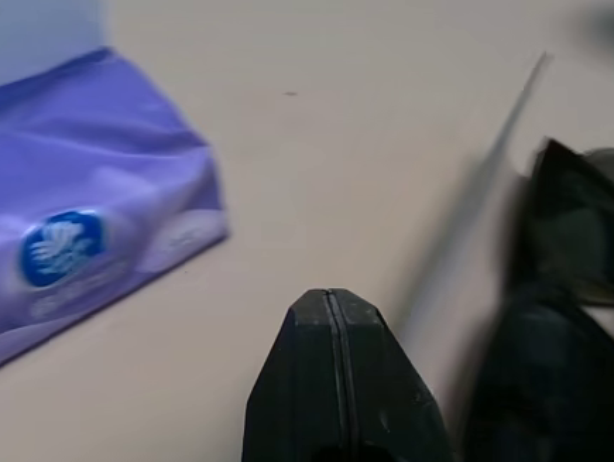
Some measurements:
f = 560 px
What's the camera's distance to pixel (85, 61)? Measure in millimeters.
186 millimetres
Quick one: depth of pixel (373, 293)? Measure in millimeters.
195 millimetres
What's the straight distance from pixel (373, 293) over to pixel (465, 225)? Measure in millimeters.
50 millimetres
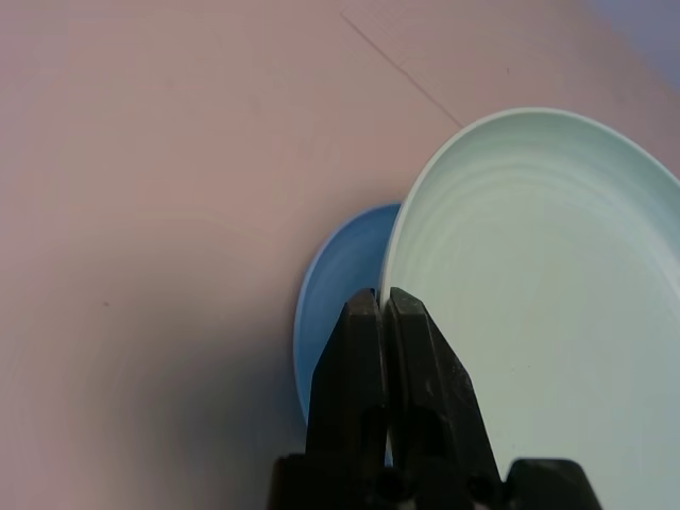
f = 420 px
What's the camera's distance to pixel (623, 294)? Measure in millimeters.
171 millimetres
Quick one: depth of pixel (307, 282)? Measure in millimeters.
205 millimetres
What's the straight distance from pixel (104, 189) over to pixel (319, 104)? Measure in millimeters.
161 millimetres
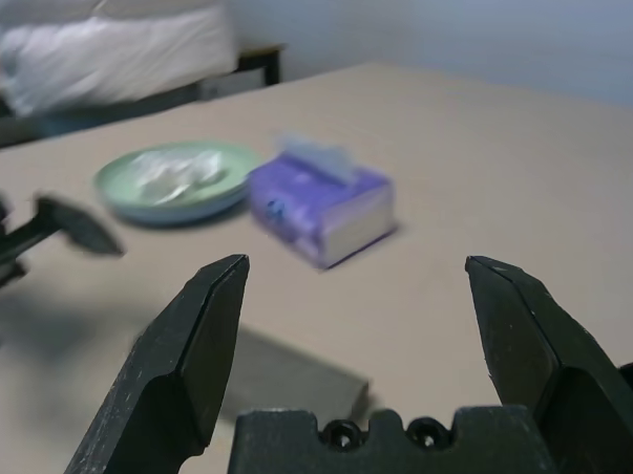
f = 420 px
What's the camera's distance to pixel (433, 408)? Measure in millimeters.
263 millimetres
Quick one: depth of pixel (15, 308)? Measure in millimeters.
329 millimetres
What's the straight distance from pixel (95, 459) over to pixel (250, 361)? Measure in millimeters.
203 millimetres
